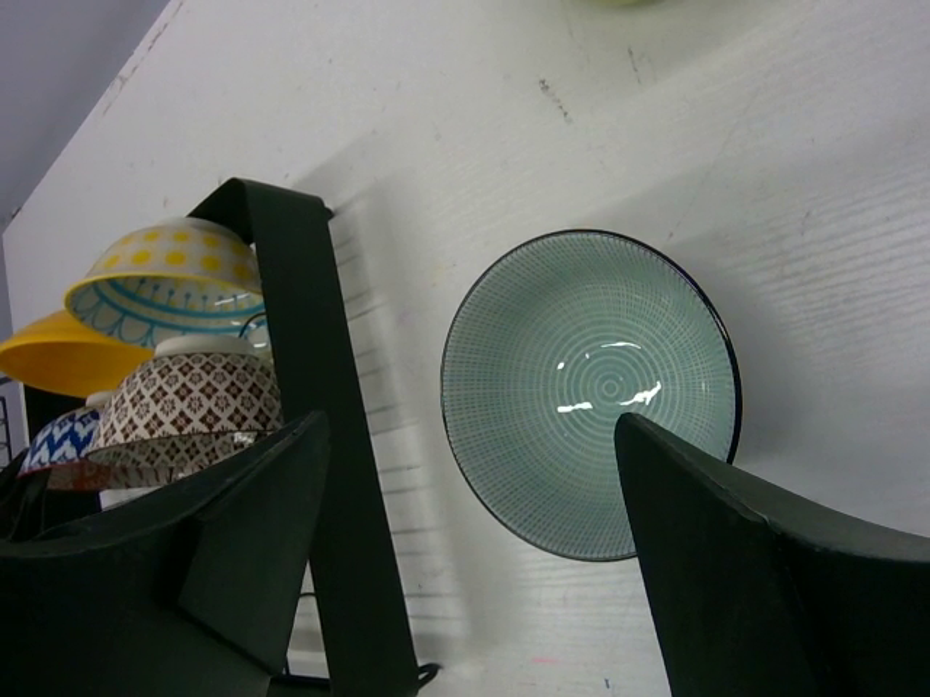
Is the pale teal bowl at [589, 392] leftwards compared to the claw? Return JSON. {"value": false}
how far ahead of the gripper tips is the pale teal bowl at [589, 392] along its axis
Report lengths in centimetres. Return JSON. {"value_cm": 6.4}
